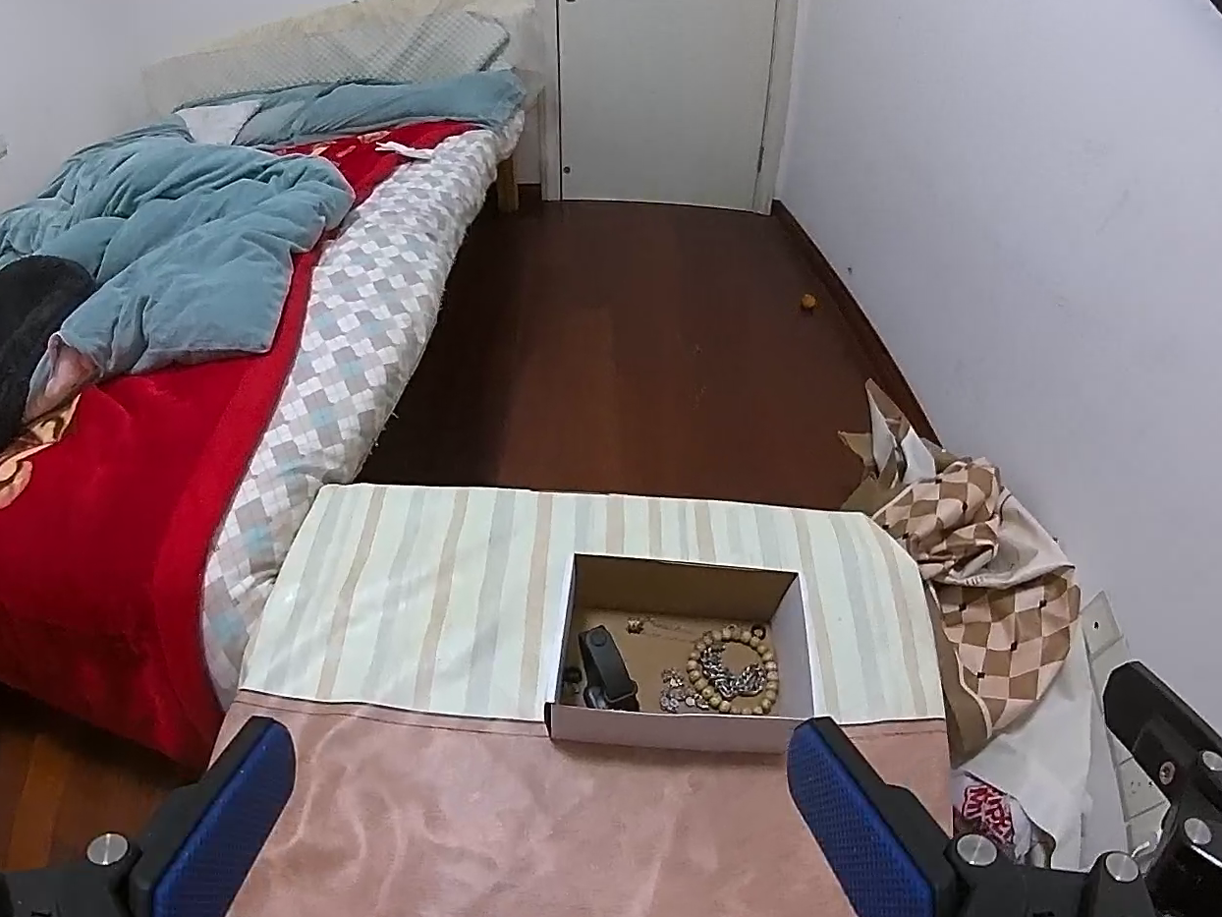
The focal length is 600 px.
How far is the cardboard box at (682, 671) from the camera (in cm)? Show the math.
Actual size ≈ 13.6 cm
Edges: (676, 748), (691, 564)
Apparent size = √((691 - 676)² + (748 - 564)²) = 185 px
Distance from the camera = focal length × actual size / apparent size = 600 × 13.6 / 185 = 44.1 cm
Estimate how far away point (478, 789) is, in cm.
40.2
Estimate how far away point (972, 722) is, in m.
0.637
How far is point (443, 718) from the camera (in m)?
0.435
